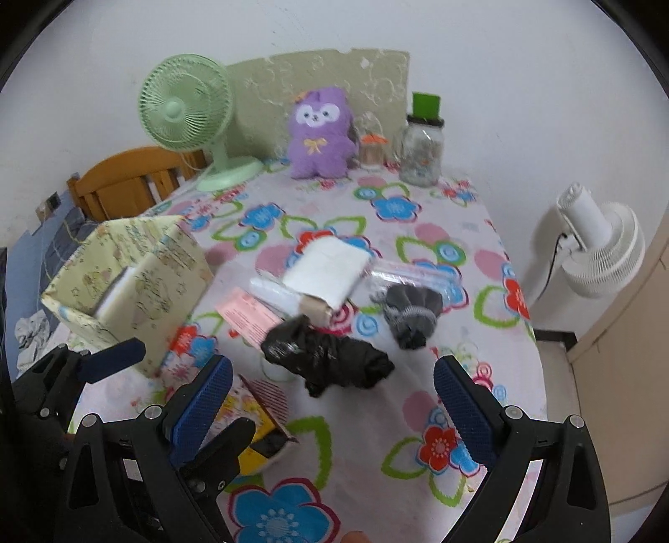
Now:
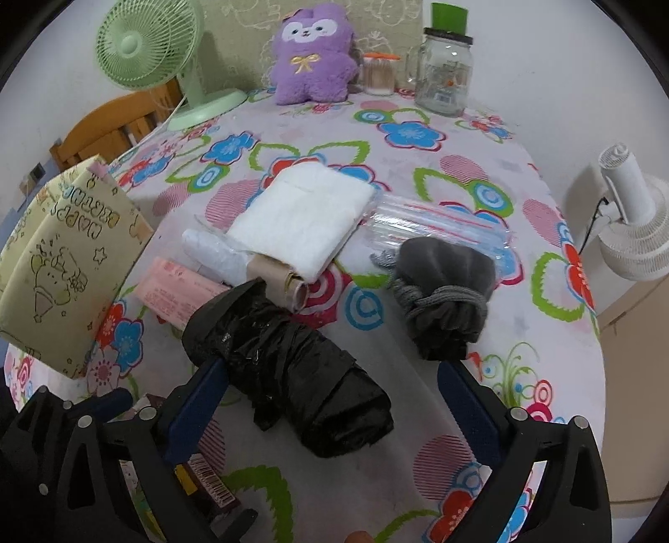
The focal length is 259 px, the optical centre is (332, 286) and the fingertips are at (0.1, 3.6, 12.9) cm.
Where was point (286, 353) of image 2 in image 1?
[335, 345]
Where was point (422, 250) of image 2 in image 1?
[399, 290]
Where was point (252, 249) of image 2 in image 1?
[301, 292]
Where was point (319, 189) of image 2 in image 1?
[338, 256]
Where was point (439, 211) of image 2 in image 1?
[410, 267]
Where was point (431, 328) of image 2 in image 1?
[405, 330]
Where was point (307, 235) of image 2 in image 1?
[333, 284]
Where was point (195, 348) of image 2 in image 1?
[271, 350]
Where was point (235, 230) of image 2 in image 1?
[287, 280]
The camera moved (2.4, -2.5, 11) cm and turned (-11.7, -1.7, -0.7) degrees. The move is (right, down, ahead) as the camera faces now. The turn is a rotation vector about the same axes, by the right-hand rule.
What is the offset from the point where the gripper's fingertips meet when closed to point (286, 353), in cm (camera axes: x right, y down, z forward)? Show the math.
In image 1: (335, 345)
Lens distortion: small
Without the rotation = (335, 345) rotated by (11.7, 1.7, 0.7) degrees = (342, 291)
Parallax in y = 291 - 353 = -62 px
Pixels from centre = 291 - 286 = 5 px
Depth = (focal length · move down - pixels from centre · move ahead) / parallax = (259 · (-2.5) - 5 · 11) / (-62) = (-647.5 - 55) / (-62) = -702.5 / (-62) = 11.3 cm
Right of the camera ≈ -2.1 cm
Down from the camera ≈ 3.1 cm
Offset = (right, down, depth) - fingertips = (-2.1, 3.1, 11.3) - (0.1, 3.6, 12.9) = (-2.2, -0.5, -1.6) cm
If I closed now, would that point be between the fingertips? maybe
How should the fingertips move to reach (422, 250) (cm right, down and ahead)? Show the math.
In image 1: (399, 290)
Lens distortion: too large to triangulate
Depth by eye ≈ 12.1 cm
Right of the camera ≈ 4.5 cm
Down from the camera ≈ -1.8 cm
Offset = (right, down, depth) - fingertips = (4.5, -1.8, 12.1) - (0.1, 3.6, 12.9) = (4.4, -5.4, -0.8) cm
If I closed now, would that point be between the fingertips? no
